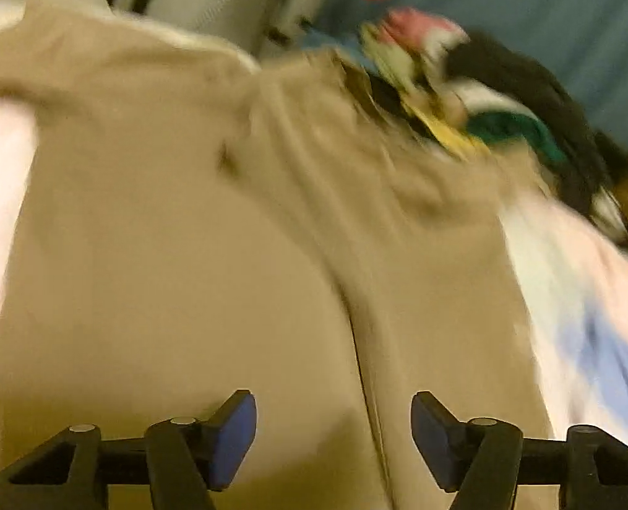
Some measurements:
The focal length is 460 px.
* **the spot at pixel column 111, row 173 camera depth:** 27.2cm
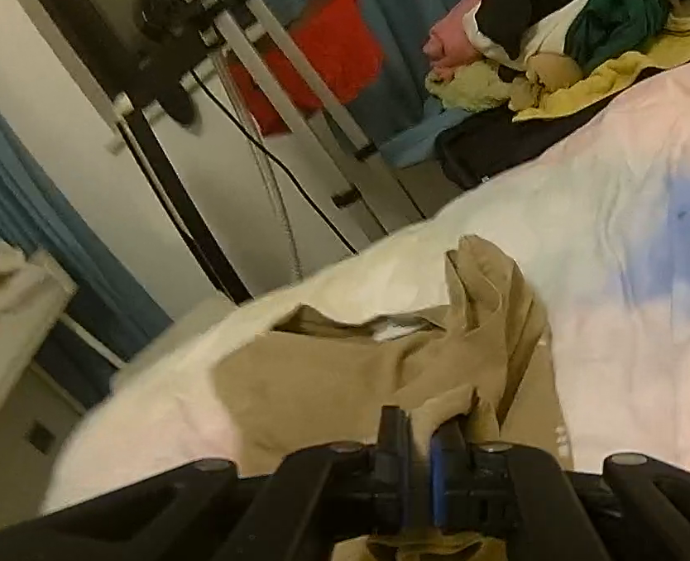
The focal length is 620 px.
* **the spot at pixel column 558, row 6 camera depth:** 97.8cm
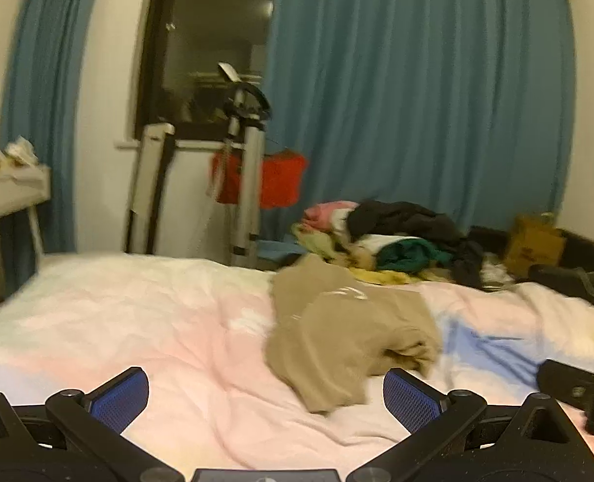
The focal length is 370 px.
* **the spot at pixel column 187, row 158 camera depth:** 164.2cm
